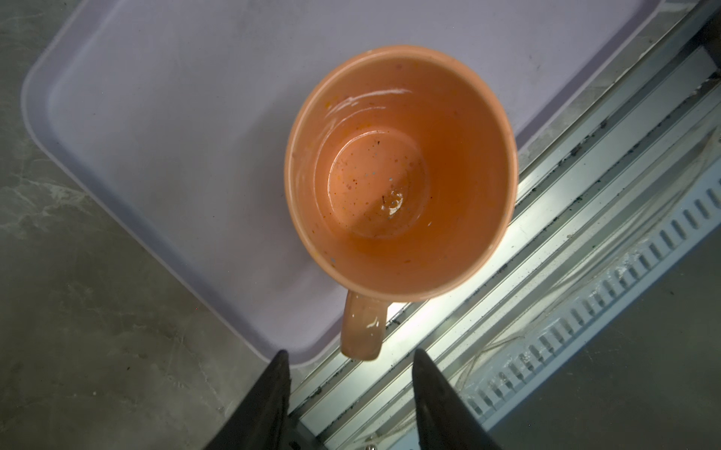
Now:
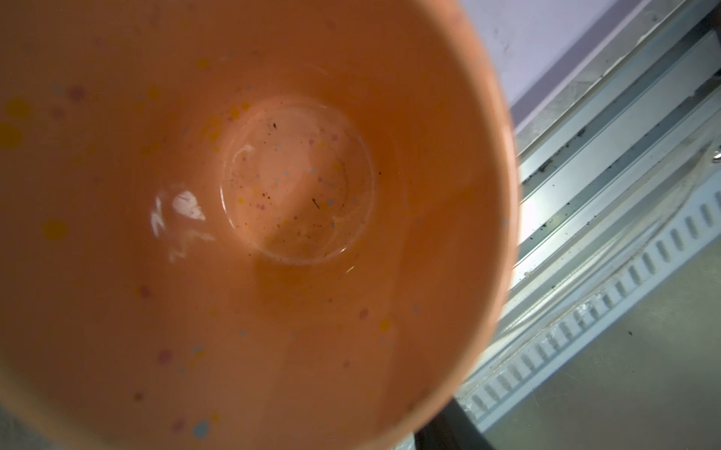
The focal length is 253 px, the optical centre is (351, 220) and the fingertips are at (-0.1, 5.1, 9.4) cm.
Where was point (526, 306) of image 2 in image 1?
[570, 265]
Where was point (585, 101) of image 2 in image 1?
[603, 101]
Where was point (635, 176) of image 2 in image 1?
[654, 156]
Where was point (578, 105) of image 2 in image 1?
[598, 104]
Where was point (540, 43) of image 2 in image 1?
[563, 62]
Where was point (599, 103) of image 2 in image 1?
[615, 102]
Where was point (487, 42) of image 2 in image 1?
[524, 64]
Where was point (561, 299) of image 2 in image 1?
[601, 259]
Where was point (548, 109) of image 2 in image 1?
[573, 106]
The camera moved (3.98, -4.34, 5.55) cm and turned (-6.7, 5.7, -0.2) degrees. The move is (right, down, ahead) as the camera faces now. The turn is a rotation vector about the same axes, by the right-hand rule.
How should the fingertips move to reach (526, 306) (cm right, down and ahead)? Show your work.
Match in image 1: (570, 265)
Lens distortion: small
Without the rotation = (570, 265) rotated by (6.7, -5.7, 0.2) degrees = (527, 233)
Disparity in y = 233 - 306 = -73 px
Pixels from centre = 233 - 220 = 13 px
Depth = (focal length × move down - pixels from centre × move ahead) / disparity = (253 × (-4.34) - 13 × 5.55) / (-73) = (-1098.02 - 72.15) / (-73) = -1170.17 / (-73) = 16.0 cm
Right of the camera ≈ 11.1 cm
Down from the camera ≈ 5.1 cm
From the fingertips = (right, down, depth) - fingertips = (11.1, 5.1, 16.0) - (-0.1, 5.1, 9.4) = (11.2, 0.0, 6.6) cm
Would the fingertips close on that exact spot? no
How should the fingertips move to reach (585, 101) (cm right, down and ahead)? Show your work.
Match in image 1: (603, 101)
Lens distortion: small, but non-square pixels can throw off triangulation
Depth ≈ 14.0 cm
Right of the camera ≈ 13.0 cm
Down from the camera ≈ -6.2 cm
From the fingertips = (right, down, depth) - fingertips = (13.0, -6.2, 14.0) - (-0.1, 5.1, 9.4) = (13.1, -11.3, 4.6) cm
Would the fingertips close on that exact spot? no
